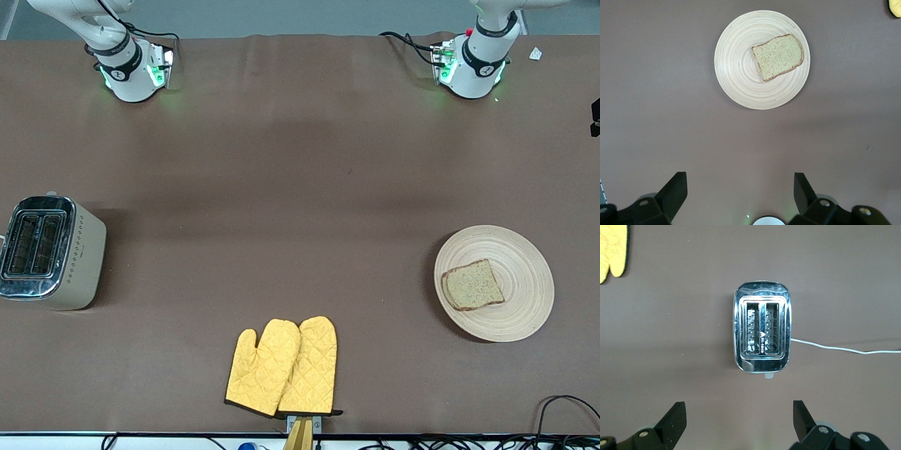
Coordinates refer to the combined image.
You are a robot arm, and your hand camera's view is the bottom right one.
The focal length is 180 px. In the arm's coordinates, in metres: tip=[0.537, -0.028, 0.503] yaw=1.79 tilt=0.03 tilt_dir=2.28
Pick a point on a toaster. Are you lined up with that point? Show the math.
Toaster: at (762, 334)
Where the gripper would land: (742, 348)
Error right in the image ≈ 0.054 m
Error up in the image ≈ 0.038 m
Image right, in the arm's axes = (cos(yaw), sin(yaw)) = (cos(1.79), sin(1.79)) = (-0.217, 0.976)
Image up, in the arm's axes = (-sin(yaw), cos(yaw)) = (-0.976, -0.217)
Move = error right × image right + error up × image up = 0.054 × (-0.217, 0.976) + 0.038 × (-0.976, -0.217) = (-0.049, 0.044) m
Target = tip + move = (0.537, -0.028) + (-0.049, 0.044) = (0.488, 0.016) m
Length of the move = √((-0.049)² + 0.044²) = 0.066 m
Lined up (within 0.02 m)? 0.066 ≥ 0.02, so no
